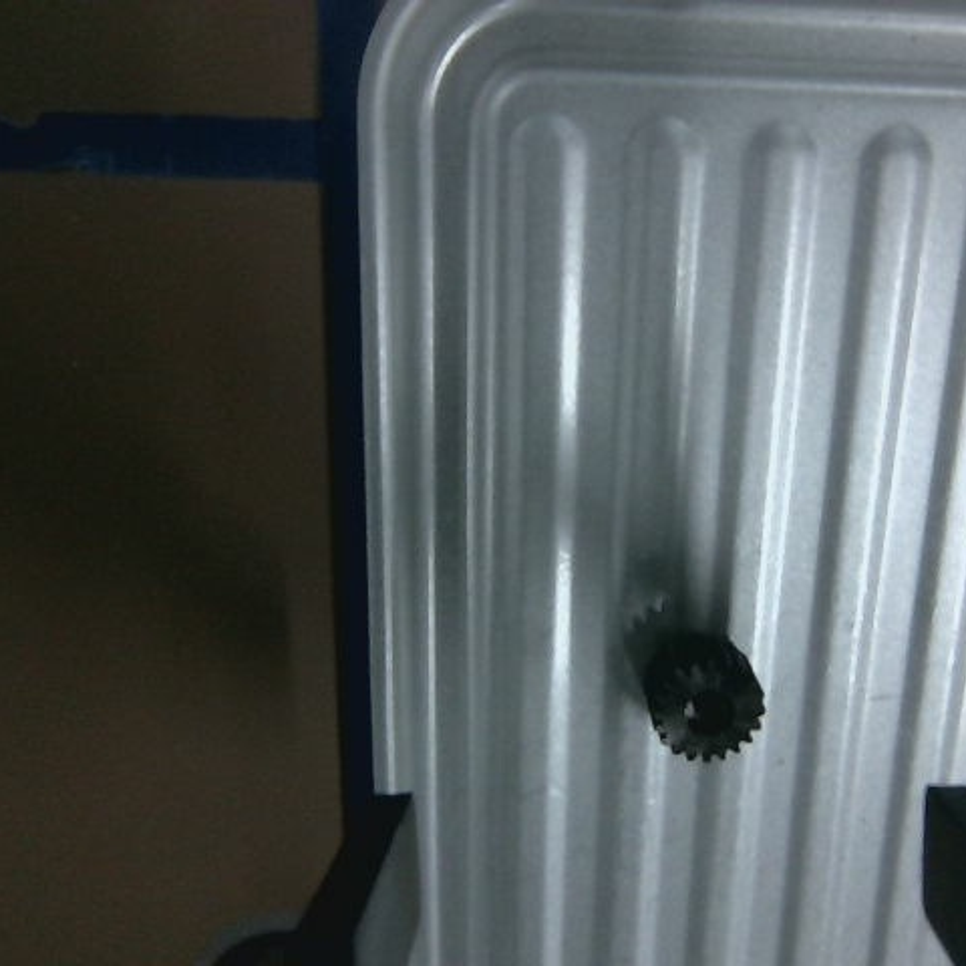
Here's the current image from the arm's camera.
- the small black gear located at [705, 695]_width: 0.9 inches
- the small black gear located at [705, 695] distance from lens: 6.9 inches
